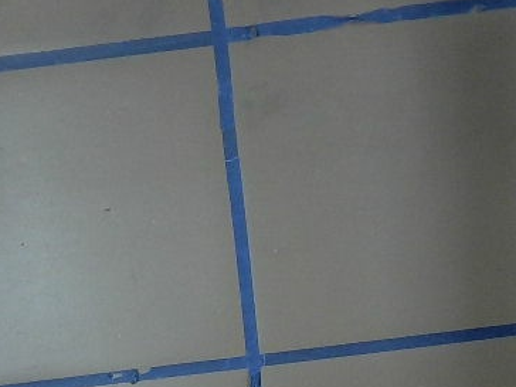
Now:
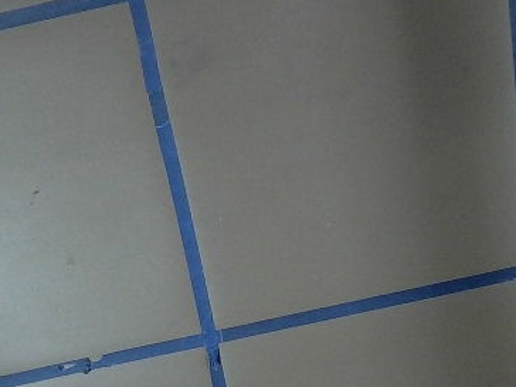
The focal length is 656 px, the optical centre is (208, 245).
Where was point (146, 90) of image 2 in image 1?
[220, 126]
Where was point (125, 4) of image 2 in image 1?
[210, 48]
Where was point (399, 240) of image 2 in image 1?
[437, 285]
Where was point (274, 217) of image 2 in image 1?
[324, 254]
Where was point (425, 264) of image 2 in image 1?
[460, 310]
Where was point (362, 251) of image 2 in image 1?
[402, 293]
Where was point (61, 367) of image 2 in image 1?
[110, 376]
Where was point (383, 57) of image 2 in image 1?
[439, 116]
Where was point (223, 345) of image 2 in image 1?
[265, 368]
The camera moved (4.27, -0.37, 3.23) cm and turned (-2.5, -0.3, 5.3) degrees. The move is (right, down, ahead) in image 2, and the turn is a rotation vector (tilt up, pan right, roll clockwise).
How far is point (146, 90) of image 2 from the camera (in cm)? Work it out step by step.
Same point in image 1: (220, 126)
Lens distortion: small
Corrected for the turn = (220, 126) rotated by (2.5, 0.3, -5.3) degrees = (211, 95)
Shift in x = 211 - 146 = 65 px
Pixels from centre = 211 - 208 = 3 px
Depth = (focal length * move right - pixels from centre * move ahead) / shift = (656 * 4.27 - 3 * 3.23) / 65 = (2801.12 - 9.69) / 65 = 2791.43 / 65 = 42.9 cm
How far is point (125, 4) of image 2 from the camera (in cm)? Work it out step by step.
Same point in image 1: (210, 48)
Lens distortion: small
Corrected for the turn = (210, 48) rotated by (2.5, 0.3, -5.3) degrees = (194, 17)
Shift in x = 194 - 125 = 69 px
Pixels from centre = 194 - 208 = -14 px
Depth = (focal length * move right - pixels from centre * move ahead) / shift = (656 * 4.27 - (-14) * 3.23) / 69 = (2801.12 - (-45.22)) / 69 = 2846.34 / 69 = 41.3 cm
